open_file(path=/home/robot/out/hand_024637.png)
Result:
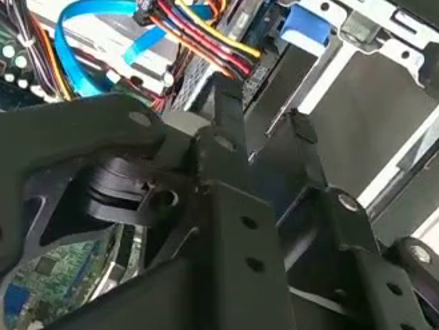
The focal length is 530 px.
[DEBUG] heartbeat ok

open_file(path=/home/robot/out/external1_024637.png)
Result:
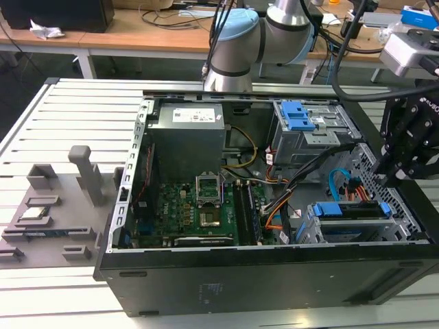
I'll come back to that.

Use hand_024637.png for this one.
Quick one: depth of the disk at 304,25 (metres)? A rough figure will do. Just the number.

0.19

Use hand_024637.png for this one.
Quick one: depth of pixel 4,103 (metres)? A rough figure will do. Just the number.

0.34

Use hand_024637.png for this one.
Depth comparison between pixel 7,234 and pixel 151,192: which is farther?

pixel 151,192

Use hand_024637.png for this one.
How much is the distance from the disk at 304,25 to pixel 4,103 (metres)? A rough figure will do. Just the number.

0.23

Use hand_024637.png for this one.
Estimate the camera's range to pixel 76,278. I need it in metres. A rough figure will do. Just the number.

0.45

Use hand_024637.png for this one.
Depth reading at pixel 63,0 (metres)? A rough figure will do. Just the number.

0.34

